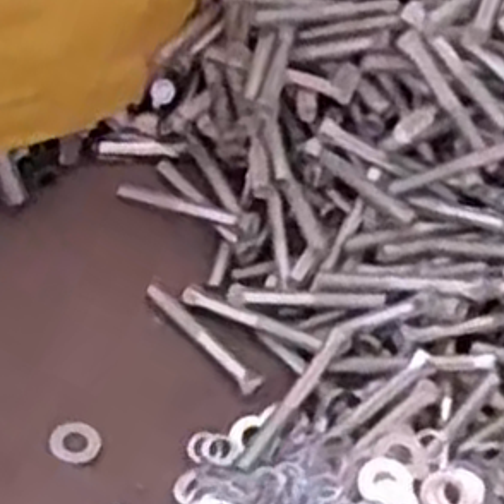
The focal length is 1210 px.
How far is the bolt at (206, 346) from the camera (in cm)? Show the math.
Opposite edges: (150, 284), (256, 390)
True span ≈ 5.2 cm
Apparent span = √((256 - 150)² + (390 - 284)²) = 150 px
Depth = focal length × true span / apparent span = 1210 × 5.2 / 150 = 41.9 cm
